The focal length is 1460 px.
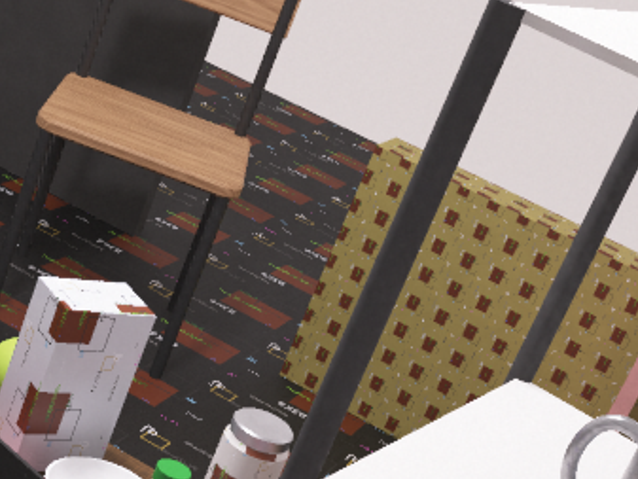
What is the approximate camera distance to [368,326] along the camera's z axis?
30.95 inches

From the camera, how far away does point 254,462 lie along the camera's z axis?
1.314m

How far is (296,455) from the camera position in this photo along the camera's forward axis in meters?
0.816

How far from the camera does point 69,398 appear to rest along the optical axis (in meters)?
1.322

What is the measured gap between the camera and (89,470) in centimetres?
134.0
